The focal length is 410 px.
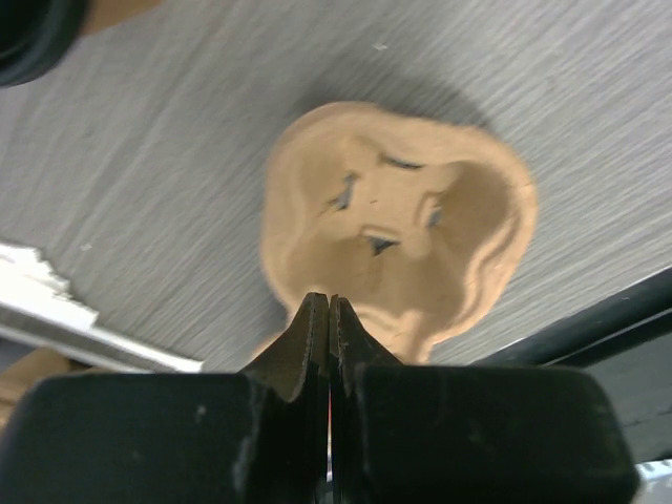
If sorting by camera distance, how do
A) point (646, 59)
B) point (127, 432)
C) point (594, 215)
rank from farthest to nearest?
point (594, 215)
point (646, 59)
point (127, 432)

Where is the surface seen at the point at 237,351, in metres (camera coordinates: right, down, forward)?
(-0.068, 0.066, 0.281)

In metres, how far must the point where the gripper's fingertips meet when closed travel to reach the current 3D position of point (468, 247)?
0.066

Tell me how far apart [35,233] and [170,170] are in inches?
4.27

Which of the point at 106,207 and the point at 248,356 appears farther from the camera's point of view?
the point at 248,356

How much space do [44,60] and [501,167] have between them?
0.451ft

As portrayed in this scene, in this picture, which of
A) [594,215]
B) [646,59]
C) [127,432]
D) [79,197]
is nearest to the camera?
[127,432]

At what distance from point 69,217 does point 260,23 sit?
6.30 inches

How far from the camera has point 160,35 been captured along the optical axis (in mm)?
176

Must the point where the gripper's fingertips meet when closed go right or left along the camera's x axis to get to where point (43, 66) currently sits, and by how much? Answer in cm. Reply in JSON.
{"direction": "left", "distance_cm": 6.9}

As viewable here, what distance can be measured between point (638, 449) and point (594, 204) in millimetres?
195

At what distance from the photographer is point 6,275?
10.34 inches

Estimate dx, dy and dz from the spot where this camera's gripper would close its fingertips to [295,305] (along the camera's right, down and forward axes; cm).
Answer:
(-1.6, 0.5, 4.4)

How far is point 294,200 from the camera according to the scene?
0.164 meters

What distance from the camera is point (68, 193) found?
0.228 meters

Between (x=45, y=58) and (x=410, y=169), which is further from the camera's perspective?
(x=410, y=169)

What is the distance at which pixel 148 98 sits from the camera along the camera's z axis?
19.2 centimetres

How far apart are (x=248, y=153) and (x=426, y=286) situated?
109mm

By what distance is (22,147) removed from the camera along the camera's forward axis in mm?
216

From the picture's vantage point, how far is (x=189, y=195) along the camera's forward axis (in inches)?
8.59

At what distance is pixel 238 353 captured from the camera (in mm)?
282

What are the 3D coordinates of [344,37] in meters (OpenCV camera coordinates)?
(0.003, -0.088, 0.167)

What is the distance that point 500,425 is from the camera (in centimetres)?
3.2

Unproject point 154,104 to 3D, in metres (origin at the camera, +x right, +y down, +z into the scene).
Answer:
(-0.086, -0.071, 0.193)

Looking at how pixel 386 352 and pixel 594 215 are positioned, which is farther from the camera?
pixel 594 215

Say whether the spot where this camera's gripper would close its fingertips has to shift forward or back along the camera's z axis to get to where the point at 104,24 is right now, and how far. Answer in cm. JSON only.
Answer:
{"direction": "back", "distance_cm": 2.8}

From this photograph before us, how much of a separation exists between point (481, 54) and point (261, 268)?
0.154 metres
